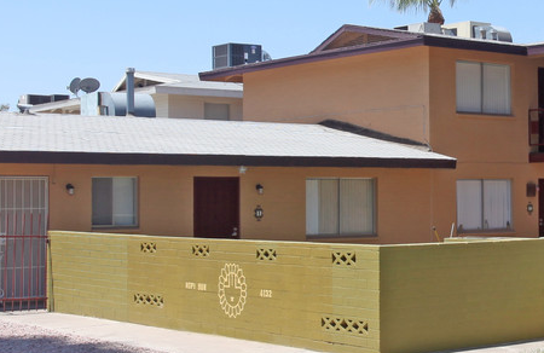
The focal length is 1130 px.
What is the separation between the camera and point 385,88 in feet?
87.8

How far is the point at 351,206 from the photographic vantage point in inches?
998

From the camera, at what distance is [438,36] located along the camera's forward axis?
24669mm

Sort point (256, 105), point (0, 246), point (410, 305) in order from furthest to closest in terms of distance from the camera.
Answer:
point (256, 105) > point (0, 246) > point (410, 305)

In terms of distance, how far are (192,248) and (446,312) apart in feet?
13.8

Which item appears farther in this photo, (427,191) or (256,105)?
(256,105)

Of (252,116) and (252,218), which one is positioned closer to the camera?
(252,218)

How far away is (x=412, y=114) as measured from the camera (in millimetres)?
25832

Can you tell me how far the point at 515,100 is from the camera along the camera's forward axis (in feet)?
88.6

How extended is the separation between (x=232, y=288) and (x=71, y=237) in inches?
182

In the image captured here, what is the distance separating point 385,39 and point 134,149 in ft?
27.4

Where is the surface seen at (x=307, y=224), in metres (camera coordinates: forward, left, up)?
(24.86, -0.80, -1.05)

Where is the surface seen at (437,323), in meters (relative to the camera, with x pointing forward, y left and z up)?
(13.69, -2.02, -1.80)

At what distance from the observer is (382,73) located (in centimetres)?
2686

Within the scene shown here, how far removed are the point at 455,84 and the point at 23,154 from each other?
420 inches

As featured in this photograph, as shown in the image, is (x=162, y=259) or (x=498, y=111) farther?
(x=498, y=111)

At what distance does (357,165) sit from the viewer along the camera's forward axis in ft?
76.4

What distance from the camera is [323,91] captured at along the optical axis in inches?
1144

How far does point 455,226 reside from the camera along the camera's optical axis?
2625 centimetres

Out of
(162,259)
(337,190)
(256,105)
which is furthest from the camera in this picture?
(256,105)

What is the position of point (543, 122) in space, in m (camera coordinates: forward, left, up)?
(27.95, -6.85, 1.36)

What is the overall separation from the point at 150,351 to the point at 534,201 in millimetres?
14993

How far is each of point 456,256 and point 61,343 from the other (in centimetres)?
540
